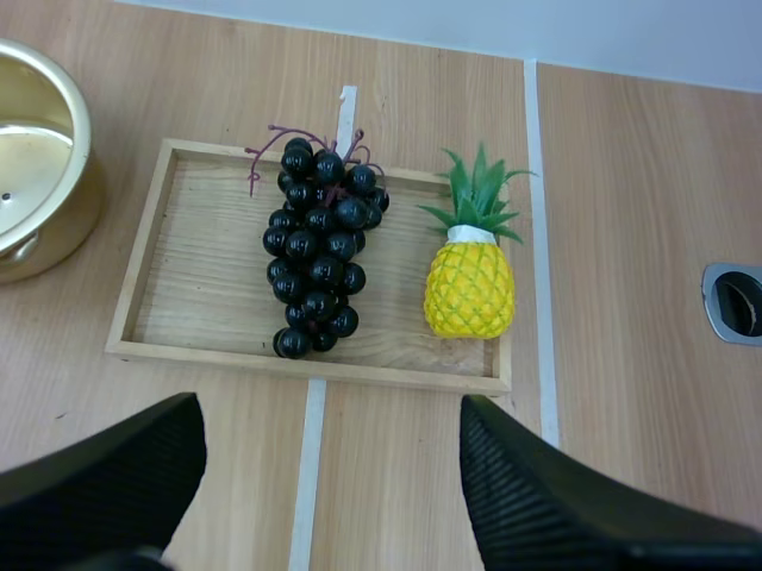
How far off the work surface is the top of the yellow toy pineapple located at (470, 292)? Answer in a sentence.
It reaches 2.9 in.
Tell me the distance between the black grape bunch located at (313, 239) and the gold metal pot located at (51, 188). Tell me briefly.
Looks like 8.2 in.
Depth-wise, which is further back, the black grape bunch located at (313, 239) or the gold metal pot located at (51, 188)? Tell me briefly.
The gold metal pot.
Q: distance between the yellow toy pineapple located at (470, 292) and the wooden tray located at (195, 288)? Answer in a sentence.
It comes to 7.4 in.
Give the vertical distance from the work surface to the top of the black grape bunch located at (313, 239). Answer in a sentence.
Its top is 2.3 in up.
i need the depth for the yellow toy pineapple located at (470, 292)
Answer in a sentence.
I'd estimate 11.0 in.
